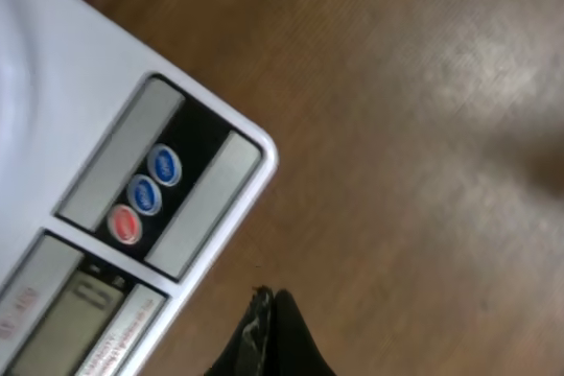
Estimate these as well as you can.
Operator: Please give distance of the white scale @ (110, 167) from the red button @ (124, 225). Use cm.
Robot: 2 centimeters
